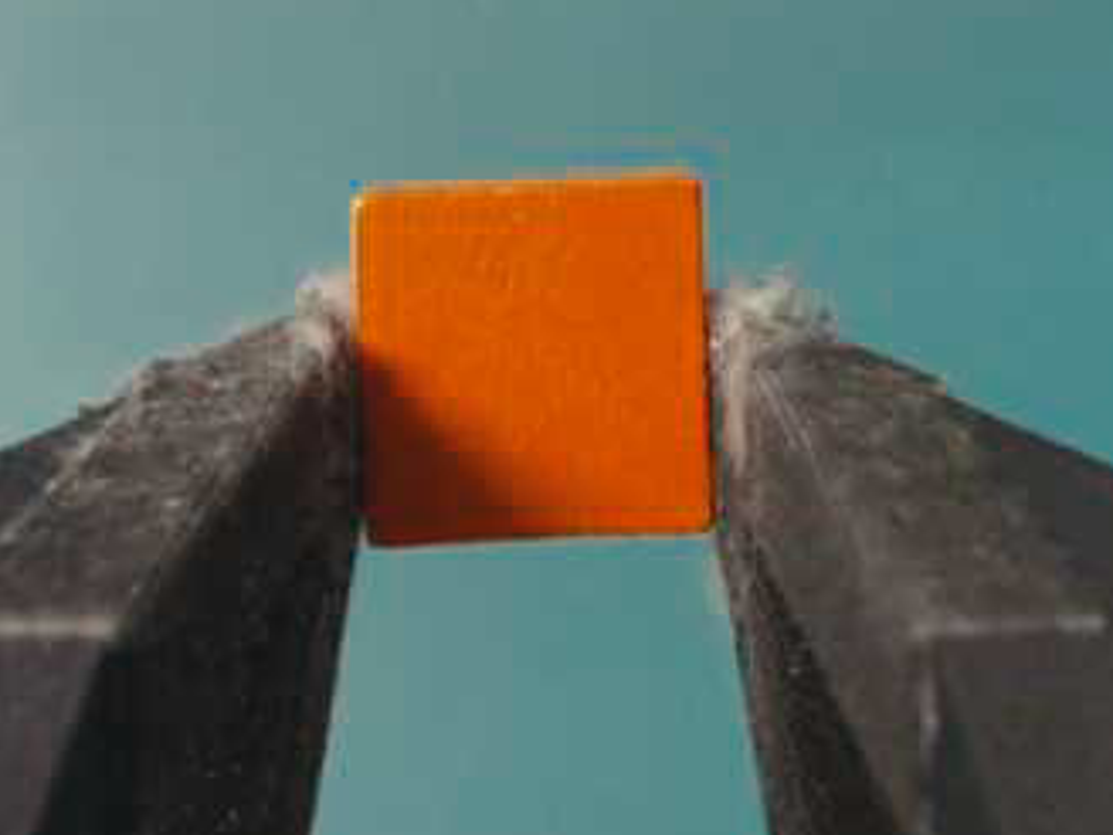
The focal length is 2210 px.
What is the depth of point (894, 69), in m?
0.30
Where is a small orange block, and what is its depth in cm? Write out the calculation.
Location: (524, 310)
Edge pixels: (525, 181), (540, 534)
Size in the image = sqrt((540 - 525)**2 + (534 - 181)**2) = 353 px
Real size ~ 2.4 cm
Depth = focal length * real size / size in the image = 2210 * 2.4 / 353 = 15.0 cm
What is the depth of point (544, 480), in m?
0.15
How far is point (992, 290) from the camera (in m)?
0.29
